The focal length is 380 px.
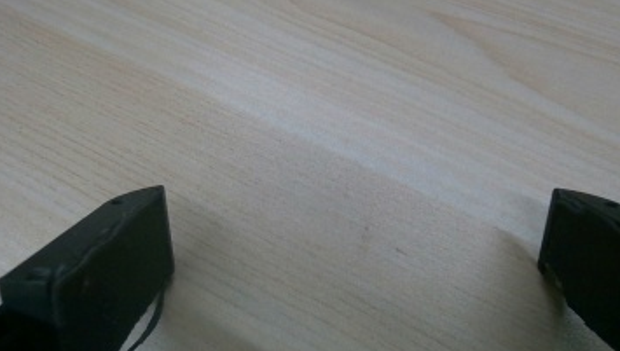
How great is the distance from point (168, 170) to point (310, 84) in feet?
0.200

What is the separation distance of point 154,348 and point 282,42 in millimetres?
119

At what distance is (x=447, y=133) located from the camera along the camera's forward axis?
0.444 ft

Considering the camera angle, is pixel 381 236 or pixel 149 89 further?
pixel 149 89

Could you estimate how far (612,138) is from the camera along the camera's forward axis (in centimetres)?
13.2

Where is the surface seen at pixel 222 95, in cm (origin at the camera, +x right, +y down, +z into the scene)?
(-3.3, -3.1, 14.6)

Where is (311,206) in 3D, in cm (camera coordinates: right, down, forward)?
(0.1, 1.0, 12.6)

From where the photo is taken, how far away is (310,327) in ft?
0.361

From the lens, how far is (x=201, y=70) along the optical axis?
5.98 inches

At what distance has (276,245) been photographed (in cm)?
12.1

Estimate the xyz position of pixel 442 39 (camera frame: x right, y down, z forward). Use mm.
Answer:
(55, -56, 155)

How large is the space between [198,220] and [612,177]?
140mm

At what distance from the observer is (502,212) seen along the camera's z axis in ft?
0.400

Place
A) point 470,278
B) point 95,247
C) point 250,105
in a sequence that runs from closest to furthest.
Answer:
1. point 95,247
2. point 470,278
3. point 250,105

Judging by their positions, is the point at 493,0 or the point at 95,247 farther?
the point at 493,0

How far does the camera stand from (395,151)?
13.3 cm

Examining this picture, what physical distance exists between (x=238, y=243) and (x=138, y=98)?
7.2 centimetres

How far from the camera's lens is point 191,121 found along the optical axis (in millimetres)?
142

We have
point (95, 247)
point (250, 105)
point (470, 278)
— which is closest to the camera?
point (95, 247)

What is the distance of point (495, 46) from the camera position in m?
0.153

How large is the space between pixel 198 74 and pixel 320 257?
8.7 cm

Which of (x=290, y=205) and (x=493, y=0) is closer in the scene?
(x=290, y=205)

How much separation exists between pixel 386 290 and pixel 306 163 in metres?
0.050
